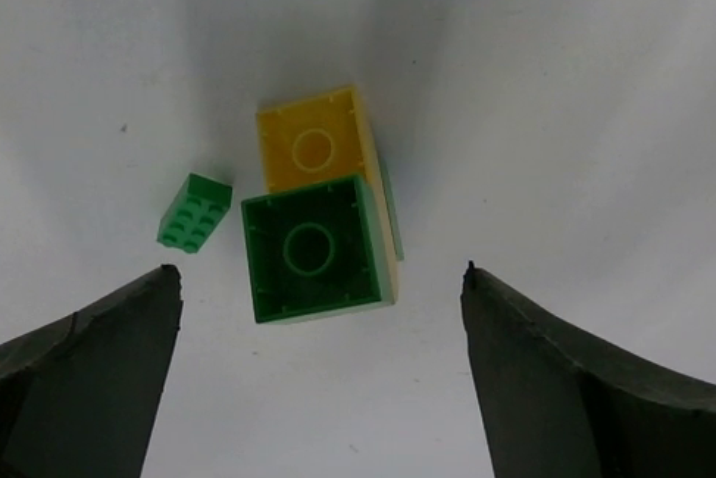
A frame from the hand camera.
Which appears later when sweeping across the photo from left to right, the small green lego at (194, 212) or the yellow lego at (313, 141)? The yellow lego
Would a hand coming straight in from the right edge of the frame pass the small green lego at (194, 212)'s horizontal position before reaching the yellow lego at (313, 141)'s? No
